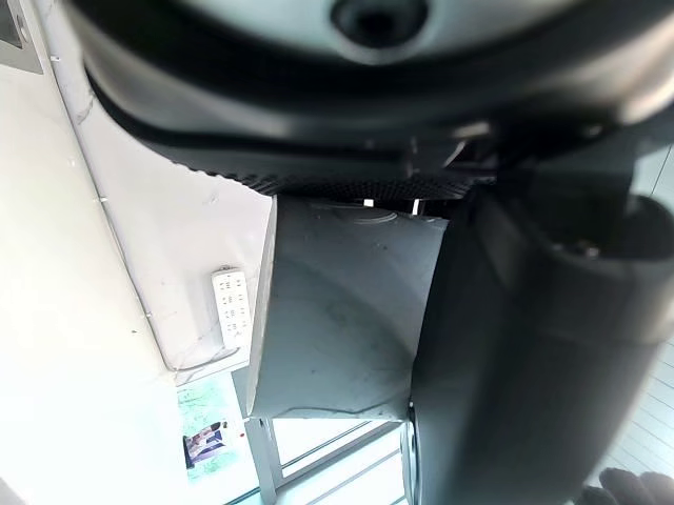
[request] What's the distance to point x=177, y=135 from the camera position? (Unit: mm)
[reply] 52 mm
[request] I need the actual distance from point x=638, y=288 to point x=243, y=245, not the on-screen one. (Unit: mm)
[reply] 809 mm
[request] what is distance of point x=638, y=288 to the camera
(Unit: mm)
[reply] 40 mm
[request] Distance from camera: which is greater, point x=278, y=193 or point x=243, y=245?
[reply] Point x=243, y=245
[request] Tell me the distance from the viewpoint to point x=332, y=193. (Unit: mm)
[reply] 79 mm
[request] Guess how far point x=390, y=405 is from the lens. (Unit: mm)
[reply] 84 mm
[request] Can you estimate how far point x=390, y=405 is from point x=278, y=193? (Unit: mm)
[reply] 63 mm
